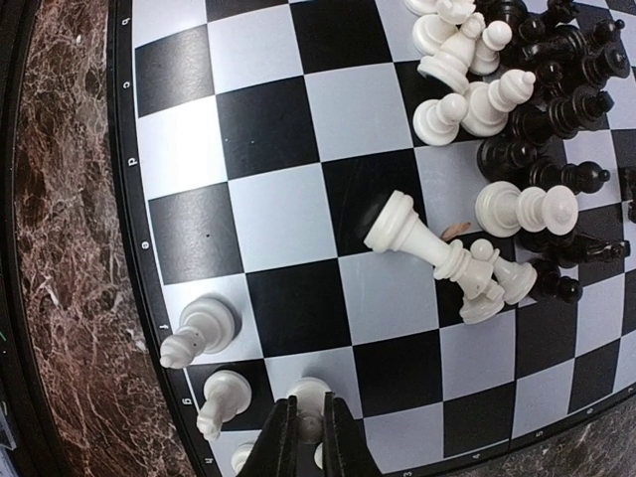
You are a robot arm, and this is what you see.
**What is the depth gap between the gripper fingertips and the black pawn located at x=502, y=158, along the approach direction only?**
33 millimetres

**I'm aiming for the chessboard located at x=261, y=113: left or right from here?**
Left

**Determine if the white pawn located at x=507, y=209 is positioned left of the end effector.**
No

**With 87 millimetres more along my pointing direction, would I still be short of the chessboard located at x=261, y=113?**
No

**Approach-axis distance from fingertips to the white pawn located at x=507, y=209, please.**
25 millimetres

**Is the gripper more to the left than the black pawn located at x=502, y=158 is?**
Yes

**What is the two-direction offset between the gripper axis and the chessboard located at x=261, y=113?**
Left 16 millimetres, then up 78 millimetres

